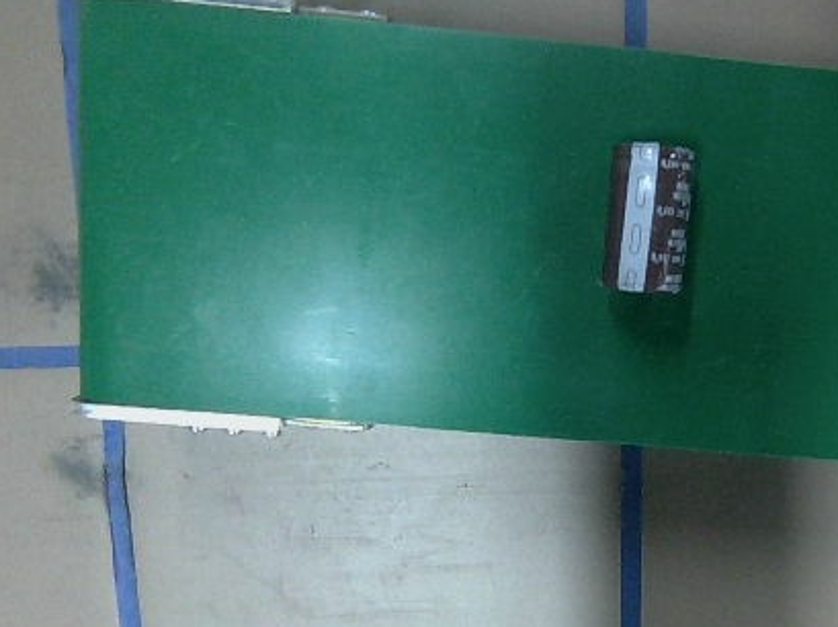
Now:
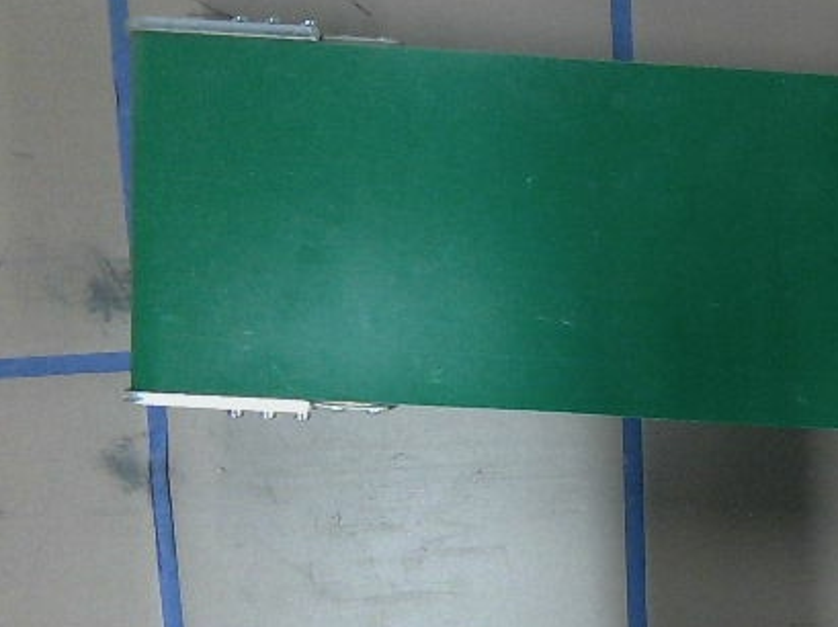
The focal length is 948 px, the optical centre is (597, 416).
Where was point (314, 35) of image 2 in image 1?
[288, 6]
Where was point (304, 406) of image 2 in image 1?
[273, 424]
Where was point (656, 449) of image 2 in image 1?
[655, 465]
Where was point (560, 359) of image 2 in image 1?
[556, 378]
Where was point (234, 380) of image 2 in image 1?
[194, 391]
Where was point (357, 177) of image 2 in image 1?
[334, 169]
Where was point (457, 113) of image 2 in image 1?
[448, 101]
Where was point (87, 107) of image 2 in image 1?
[31, 72]
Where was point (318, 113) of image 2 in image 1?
[290, 96]
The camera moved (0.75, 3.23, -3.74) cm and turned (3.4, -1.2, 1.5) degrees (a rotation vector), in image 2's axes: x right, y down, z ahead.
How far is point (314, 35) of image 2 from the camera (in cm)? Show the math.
Match in image 1: (288, 6)
Lens distortion: small
Corrected for the turn = (288, 6) rotated by (-3.4, 1.2, -1.5) degrees = (307, 81)
Parallax in y = 81 - 35 = 46 px
Pixels from centre = 81 - 416 = -335 px
Depth = (focal length × move down - pixels from centre × move ahead) / parallax = (948 × 3.23 - (-335) × (-3.74)) / 46 = (3062.04 - 1252.9) / 46 = 1809.14 / 46 = 39.3 cm
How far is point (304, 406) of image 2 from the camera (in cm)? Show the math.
Match in image 1: (273, 424)
Lens distortion: small
Corrected for the turn = (273, 424) rotated by (-3.4, 1.2, -1.5) degrees = (295, 488)
Parallax in y = 488 - 406 = 82 px
Pixels from centre = 488 - 416 = 72 px
Depth = (focal length × move down - pixels from centre × move ahead) / parallax = (948 × 3.23 - 72 × (-3.74)) / 82 = (3062.04 - (-269.28)) / 82 = 3331.32 / 82 = 40.6 cm
